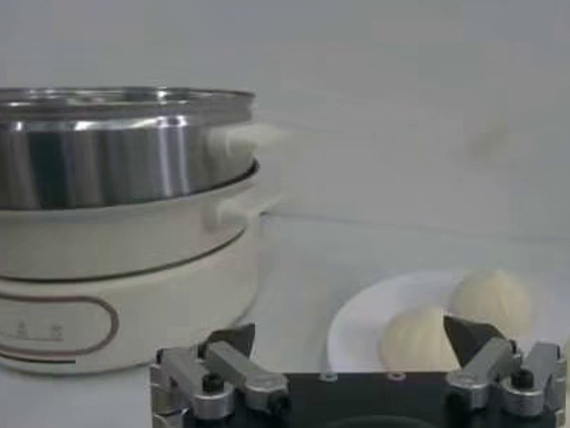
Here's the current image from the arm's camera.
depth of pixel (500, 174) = 67.7 cm
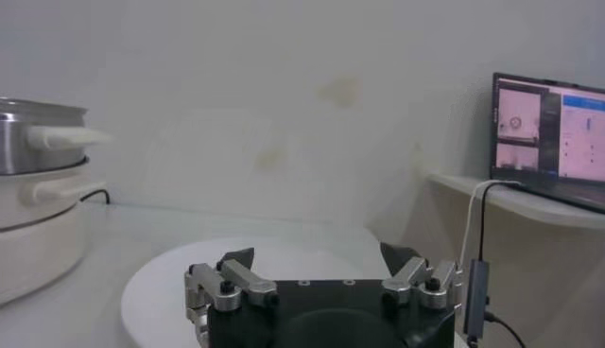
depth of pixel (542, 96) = 74.4 cm
